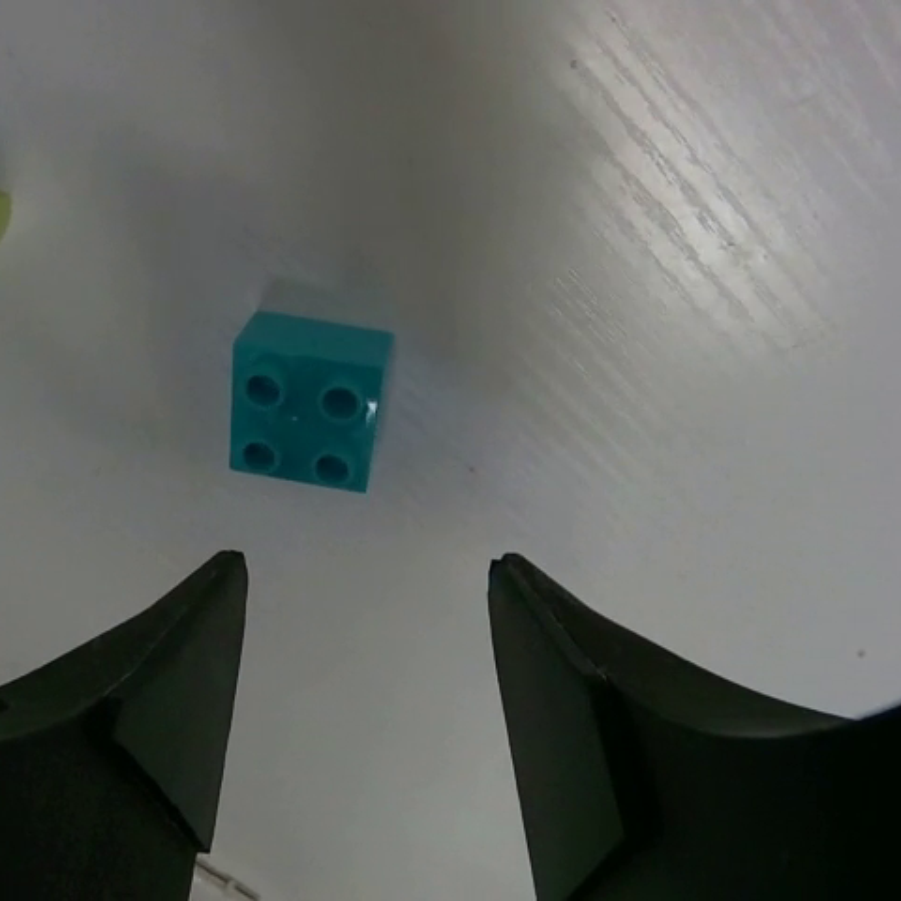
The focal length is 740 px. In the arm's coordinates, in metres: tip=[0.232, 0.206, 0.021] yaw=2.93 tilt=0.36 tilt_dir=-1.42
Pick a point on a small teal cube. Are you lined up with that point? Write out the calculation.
Small teal cube: at (310, 376)
Going straight down, the gripper lands at: (387, 469)
Offset right in the picture ≈ -0.014 m
Offset up in the picture ≈ 0.032 m
Picture right, in the arm's axes = (cos(yaw), sin(yaw)) = (cos(2.93), sin(2.93)) = (-0.978, 0.210)
Picture up, in the arm's axes = (-sin(yaw), cos(yaw)) = (-0.210, -0.978)
Move = offset right × picture right + offset up × picture up = -0.014 × (-0.978, 0.210) + 0.032 × (-0.210, -0.978) = (0.007, -0.034) m
New position = tip + move = (0.232, 0.206) + (0.007, -0.034) = (0.239, 0.172) m
Distance to move = √(0.007² + (-0.034)²) = 0.035 m
Lined up (within 0.02 m)? 0.035 ≥ 0.02, so no
